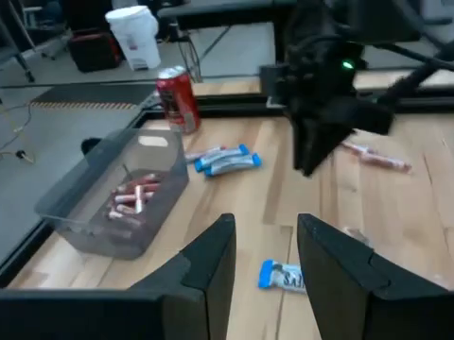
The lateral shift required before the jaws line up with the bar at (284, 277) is 4 centimeters right.
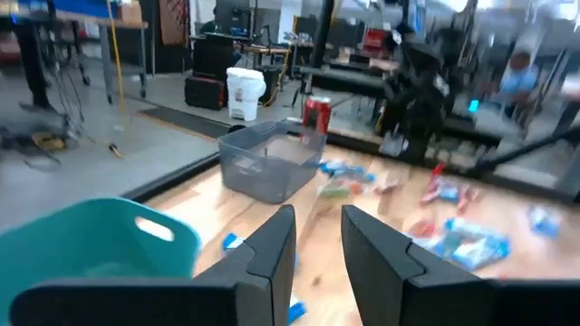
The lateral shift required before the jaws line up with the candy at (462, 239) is 25 centimeters right.
